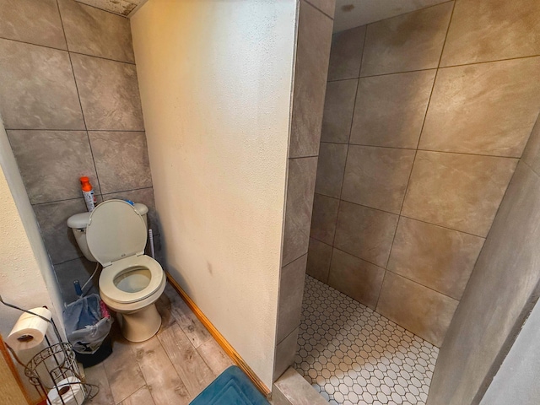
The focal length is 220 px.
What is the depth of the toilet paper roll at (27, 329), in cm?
83.5
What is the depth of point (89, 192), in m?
1.469
